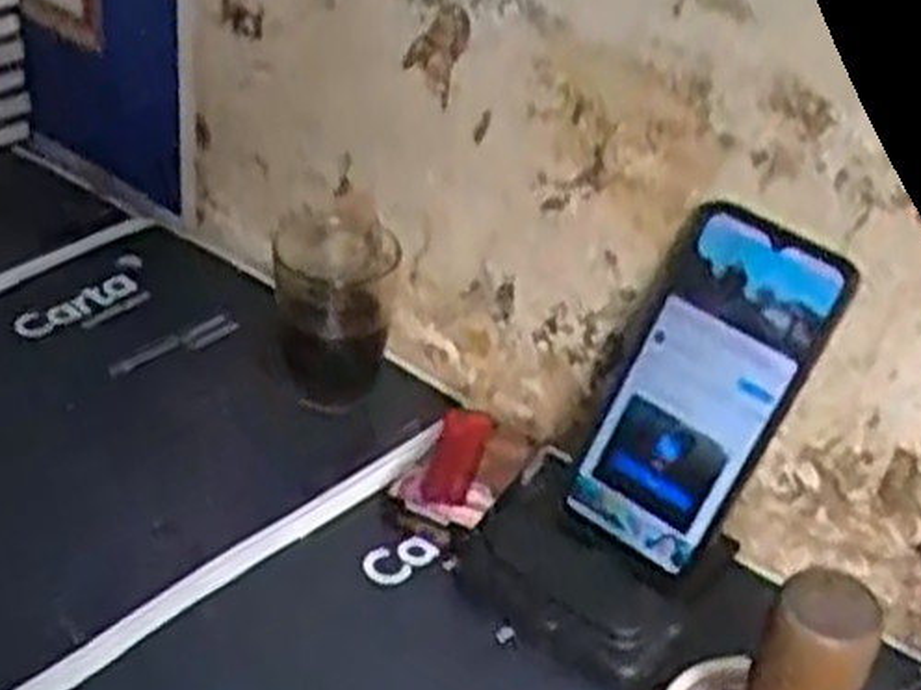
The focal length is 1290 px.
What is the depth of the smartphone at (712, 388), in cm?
62.0
